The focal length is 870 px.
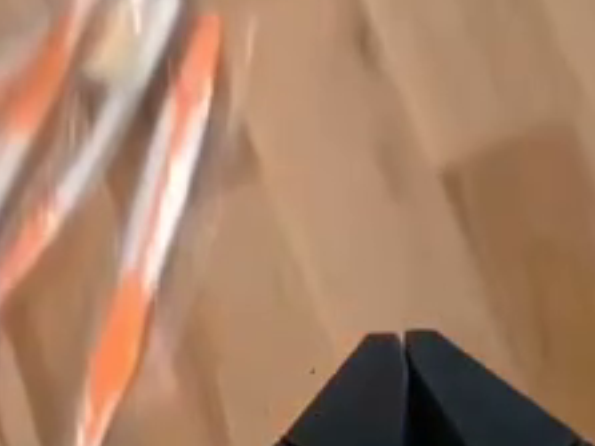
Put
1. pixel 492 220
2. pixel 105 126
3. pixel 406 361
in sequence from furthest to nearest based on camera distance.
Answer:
pixel 105 126 > pixel 492 220 > pixel 406 361

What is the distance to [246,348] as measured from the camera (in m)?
0.24

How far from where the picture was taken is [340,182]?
9.26 inches

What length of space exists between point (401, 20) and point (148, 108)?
2.98 inches

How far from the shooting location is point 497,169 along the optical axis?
0.742ft

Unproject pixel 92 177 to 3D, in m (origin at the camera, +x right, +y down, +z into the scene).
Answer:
(-0.058, -0.013, 0.248)

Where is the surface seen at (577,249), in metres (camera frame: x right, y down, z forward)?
(0.072, 0.007, 0.219)

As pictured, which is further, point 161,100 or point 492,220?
point 161,100

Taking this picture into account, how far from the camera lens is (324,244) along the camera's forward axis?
0.769ft

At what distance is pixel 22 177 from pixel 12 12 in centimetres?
5.3

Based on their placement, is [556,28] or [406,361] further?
[556,28]

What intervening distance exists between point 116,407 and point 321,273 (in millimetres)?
68

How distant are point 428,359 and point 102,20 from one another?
18.0 cm

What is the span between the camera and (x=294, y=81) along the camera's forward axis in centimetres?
24.1

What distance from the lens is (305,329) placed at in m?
0.23

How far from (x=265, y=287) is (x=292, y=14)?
0.253 feet

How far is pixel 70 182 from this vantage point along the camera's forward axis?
247 mm

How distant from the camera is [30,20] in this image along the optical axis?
0.26 metres

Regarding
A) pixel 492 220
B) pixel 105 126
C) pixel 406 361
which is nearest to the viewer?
pixel 406 361

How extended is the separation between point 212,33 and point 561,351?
130 mm

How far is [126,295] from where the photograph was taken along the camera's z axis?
243 millimetres

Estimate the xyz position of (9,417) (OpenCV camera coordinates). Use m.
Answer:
(-0.081, 0.055, 0.248)

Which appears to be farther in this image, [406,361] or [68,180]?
[68,180]
